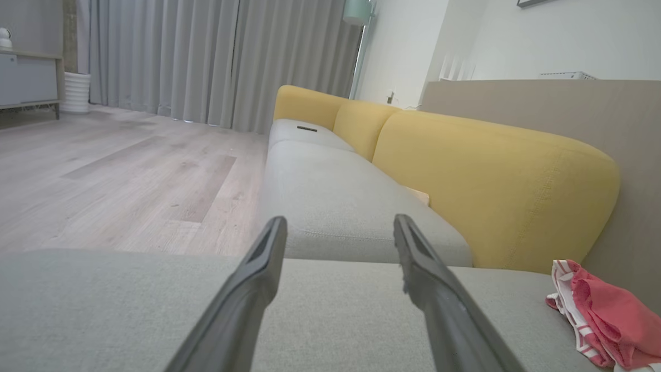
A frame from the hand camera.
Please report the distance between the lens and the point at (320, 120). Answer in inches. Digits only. 112.8
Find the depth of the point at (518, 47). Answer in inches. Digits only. 57.4
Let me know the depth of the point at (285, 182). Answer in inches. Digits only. 34.5
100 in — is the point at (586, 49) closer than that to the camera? Yes
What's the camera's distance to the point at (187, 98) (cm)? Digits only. 338.3
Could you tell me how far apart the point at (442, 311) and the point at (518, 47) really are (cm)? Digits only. 188.8
